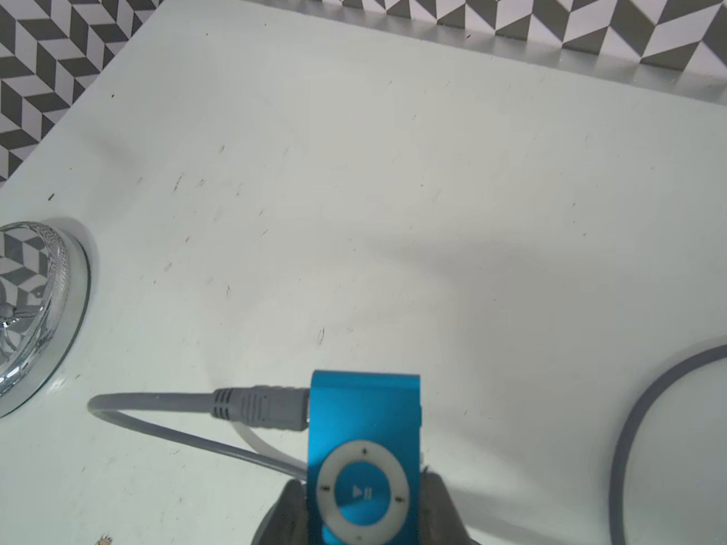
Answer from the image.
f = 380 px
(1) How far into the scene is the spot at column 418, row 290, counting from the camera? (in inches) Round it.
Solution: 9 inches
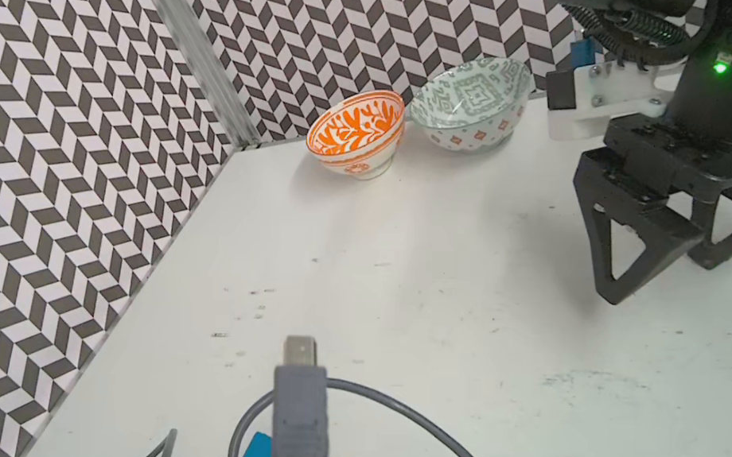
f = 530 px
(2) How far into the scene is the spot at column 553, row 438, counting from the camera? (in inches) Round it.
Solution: 14 inches
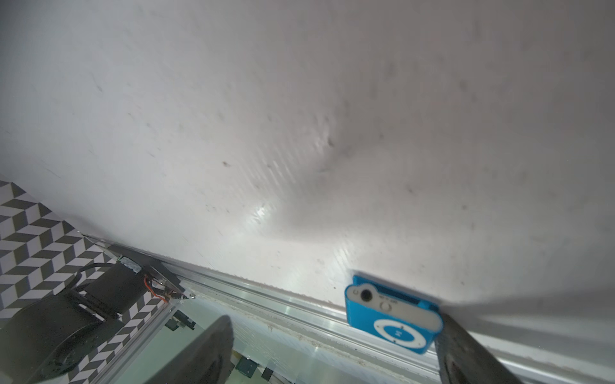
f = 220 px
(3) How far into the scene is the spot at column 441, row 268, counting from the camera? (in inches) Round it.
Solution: 3 inches
